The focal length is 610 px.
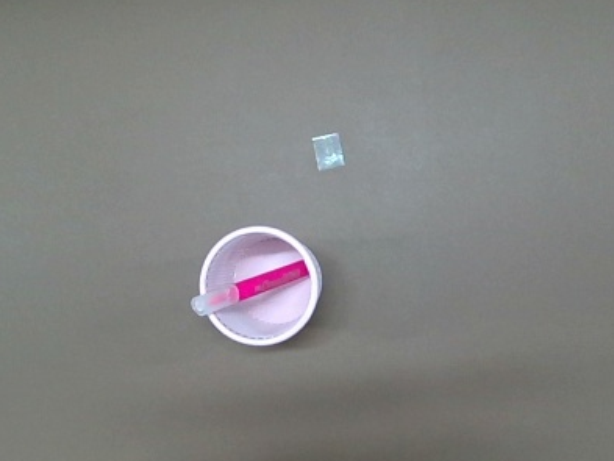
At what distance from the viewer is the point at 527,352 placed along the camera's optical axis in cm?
52.5

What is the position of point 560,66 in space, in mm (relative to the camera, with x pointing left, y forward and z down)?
(-220, 532, -142)

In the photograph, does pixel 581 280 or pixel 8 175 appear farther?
pixel 8 175

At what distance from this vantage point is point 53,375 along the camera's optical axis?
22.07 inches

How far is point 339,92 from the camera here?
548 mm

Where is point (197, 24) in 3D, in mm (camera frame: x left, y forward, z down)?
(97, 561, -182)

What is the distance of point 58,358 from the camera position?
0.561m

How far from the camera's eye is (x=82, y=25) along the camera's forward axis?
0.570 m

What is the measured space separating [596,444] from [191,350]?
37.6cm

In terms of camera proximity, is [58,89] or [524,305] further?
[58,89]

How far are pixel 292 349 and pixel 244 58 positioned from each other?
0.263 meters

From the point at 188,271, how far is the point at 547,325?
32.6 cm

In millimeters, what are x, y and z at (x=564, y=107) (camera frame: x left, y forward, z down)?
(-225, 531, -107)

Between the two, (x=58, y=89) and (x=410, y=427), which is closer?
(x=410, y=427)

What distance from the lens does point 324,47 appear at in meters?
0.551

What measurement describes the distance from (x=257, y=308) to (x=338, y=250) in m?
0.089

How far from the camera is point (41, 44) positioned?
1.879 ft

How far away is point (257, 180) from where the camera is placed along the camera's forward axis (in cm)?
55.2

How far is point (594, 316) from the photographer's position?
522mm

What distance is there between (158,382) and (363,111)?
307mm

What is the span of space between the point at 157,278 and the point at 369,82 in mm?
259
